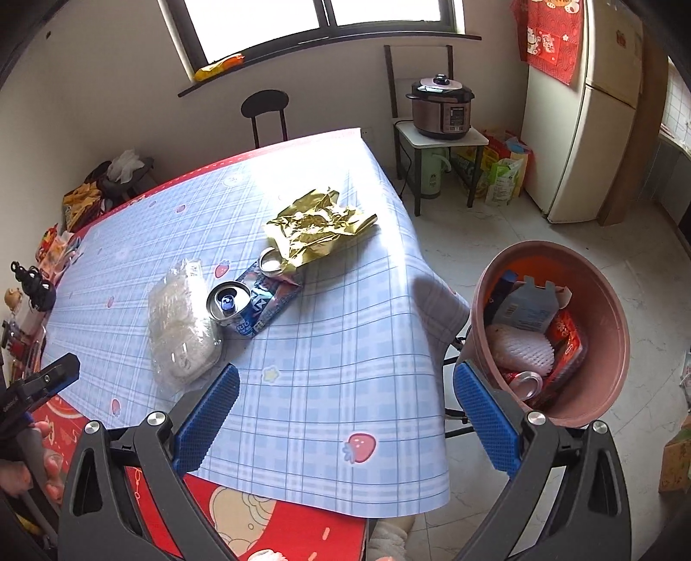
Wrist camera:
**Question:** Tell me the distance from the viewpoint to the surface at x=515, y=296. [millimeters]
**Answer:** Estimated at 327 mm.

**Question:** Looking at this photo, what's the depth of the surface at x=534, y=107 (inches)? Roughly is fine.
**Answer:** 36 in or so.

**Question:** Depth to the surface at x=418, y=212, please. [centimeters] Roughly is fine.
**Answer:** The surface at x=418, y=212 sits about 134 cm away.

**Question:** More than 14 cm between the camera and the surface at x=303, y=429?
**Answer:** Yes

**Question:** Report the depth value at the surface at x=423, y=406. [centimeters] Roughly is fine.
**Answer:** Around 18 cm.

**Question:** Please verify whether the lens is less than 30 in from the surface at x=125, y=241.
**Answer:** Yes

